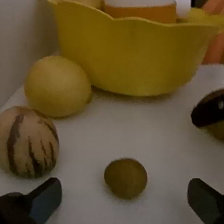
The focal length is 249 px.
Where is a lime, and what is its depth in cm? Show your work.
Position in the image: (125, 178)
Endpoints: (104, 179), (147, 179)
Span in pixels = 147 - 104 = 43 px
Physical span ≈ 2.9 cm
Depth = focal length · physical span / span in pixels = 249 · 2.9 / 43 = 16.8 cm
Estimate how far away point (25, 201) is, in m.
0.104
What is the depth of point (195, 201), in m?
0.127
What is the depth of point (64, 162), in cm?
18.3
